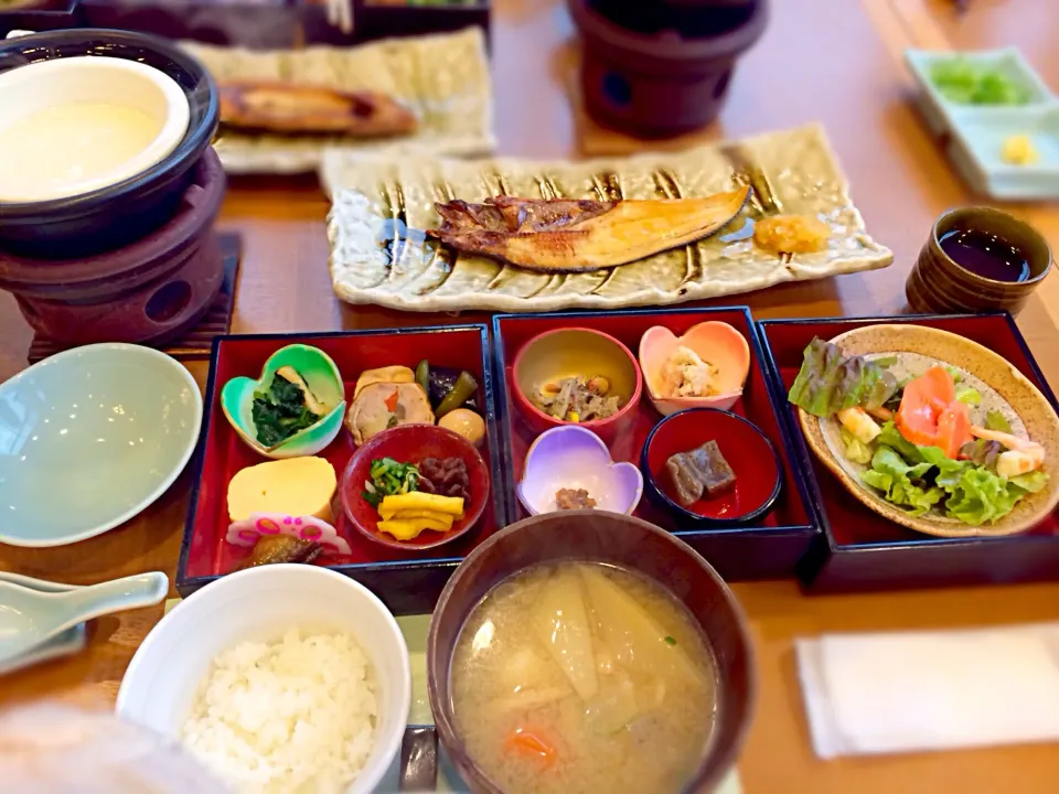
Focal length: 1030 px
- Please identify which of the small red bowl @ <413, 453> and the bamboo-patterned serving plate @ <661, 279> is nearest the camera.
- The small red bowl.
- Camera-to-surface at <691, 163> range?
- About 60.6 cm.
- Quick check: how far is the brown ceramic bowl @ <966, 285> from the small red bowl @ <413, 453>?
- About 27.8 cm.
